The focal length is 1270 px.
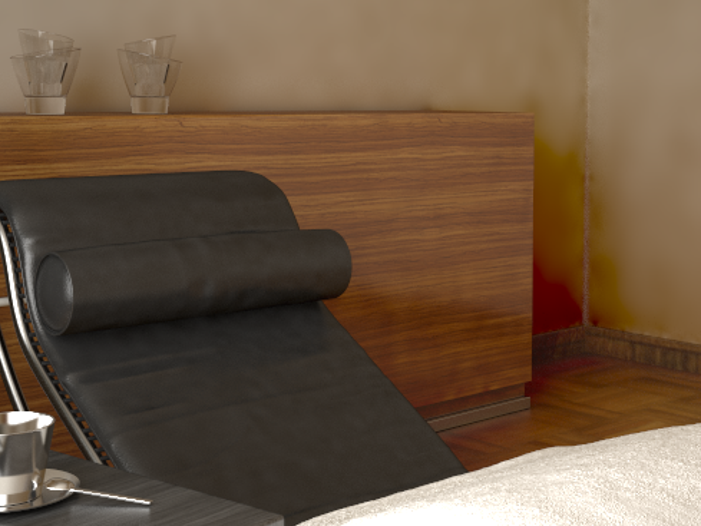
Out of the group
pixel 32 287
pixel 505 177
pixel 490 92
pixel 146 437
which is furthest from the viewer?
pixel 490 92

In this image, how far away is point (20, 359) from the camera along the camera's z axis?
280 cm

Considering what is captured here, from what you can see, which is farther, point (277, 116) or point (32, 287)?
point (277, 116)

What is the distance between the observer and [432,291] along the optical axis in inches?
140

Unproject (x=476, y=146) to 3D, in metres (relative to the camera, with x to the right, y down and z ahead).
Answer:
(0.36, -0.33, 3.61)

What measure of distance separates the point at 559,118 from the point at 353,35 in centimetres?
101

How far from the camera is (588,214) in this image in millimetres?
4641

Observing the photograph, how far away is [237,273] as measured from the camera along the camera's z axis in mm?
2185

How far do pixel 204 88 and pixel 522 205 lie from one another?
1.00m

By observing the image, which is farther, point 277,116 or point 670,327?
point 670,327

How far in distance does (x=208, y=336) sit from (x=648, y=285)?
2.59 meters

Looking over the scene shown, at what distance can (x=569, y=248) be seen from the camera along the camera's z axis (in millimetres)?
4607

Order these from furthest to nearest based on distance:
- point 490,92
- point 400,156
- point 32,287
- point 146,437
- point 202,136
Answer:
point 490,92
point 400,156
point 202,136
point 32,287
point 146,437

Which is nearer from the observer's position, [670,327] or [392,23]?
[392,23]

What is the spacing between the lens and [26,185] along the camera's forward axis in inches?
87.3

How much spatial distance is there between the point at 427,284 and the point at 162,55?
3.27 ft

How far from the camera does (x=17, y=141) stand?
2.73 meters

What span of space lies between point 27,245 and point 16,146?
672 millimetres

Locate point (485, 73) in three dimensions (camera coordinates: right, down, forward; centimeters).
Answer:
(45, -64, 423)

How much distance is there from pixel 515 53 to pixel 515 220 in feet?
2.71

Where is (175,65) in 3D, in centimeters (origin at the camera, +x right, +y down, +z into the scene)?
(-42, -47, 306)

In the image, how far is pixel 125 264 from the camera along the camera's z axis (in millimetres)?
2064

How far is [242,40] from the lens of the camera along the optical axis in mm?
3588
